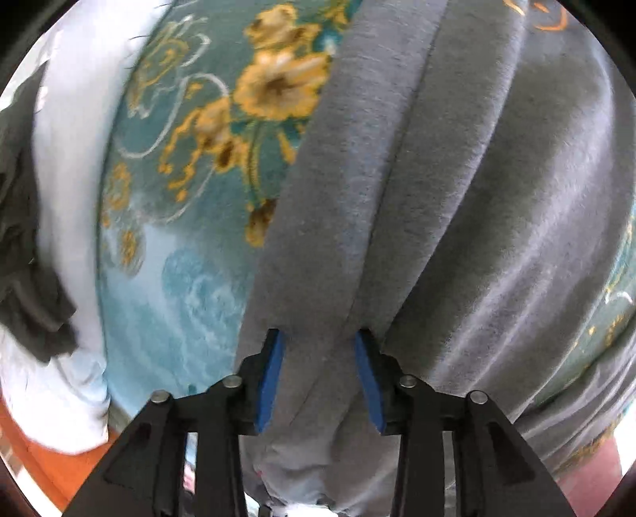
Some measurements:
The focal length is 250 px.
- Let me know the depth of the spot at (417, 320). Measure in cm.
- Roughly 10.6 cm.
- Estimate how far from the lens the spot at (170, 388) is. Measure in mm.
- About 211 mm.
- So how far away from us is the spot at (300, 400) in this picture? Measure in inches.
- 5.5 in.
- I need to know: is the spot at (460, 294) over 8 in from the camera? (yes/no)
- No.
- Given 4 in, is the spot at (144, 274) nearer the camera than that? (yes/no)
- No.
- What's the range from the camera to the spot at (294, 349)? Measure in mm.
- Its depth is about 127 mm.
